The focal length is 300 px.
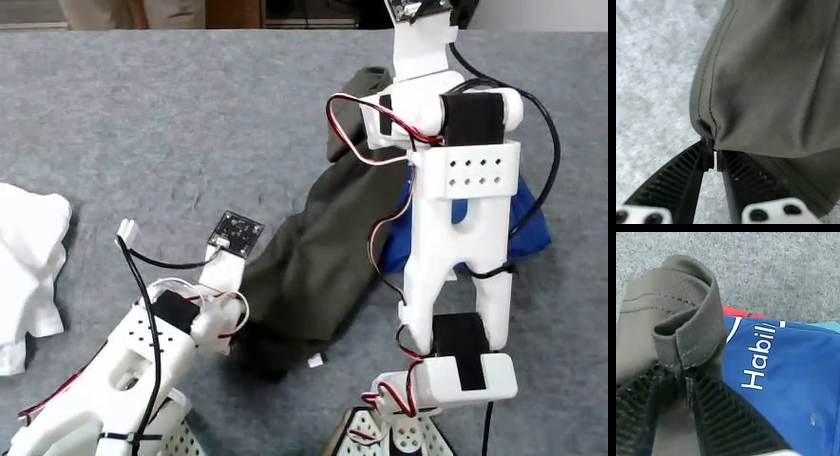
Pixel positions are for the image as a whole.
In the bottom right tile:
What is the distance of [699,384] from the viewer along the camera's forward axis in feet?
0.394

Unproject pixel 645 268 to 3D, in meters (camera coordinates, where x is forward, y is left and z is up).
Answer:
(0.313, 0.090, 0.082)

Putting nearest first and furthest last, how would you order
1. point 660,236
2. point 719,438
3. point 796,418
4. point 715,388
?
point 719,438 < point 715,388 < point 796,418 < point 660,236

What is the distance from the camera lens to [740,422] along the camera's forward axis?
99 millimetres

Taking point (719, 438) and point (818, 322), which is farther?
point (818, 322)

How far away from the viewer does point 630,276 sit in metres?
0.310

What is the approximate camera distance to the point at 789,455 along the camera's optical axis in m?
0.082

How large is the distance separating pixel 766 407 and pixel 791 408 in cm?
2.2

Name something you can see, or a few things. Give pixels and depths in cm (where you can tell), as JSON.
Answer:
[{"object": "folded blue shirt", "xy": [804, 398], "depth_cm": 27.5}, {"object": "olive shirt", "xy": [677, 316]}]

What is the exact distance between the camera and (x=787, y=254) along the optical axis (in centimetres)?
34.1

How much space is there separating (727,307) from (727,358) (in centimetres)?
5.8

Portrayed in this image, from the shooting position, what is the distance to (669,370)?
12.7 cm

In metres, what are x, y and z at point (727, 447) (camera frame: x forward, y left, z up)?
(0.090, 0.000, -0.031)

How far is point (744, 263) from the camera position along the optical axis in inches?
13.10

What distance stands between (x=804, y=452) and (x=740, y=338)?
0.113m

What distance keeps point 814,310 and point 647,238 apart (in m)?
0.202

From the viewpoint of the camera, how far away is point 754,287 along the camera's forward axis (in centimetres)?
33.2

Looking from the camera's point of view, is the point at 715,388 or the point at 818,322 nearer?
the point at 715,388
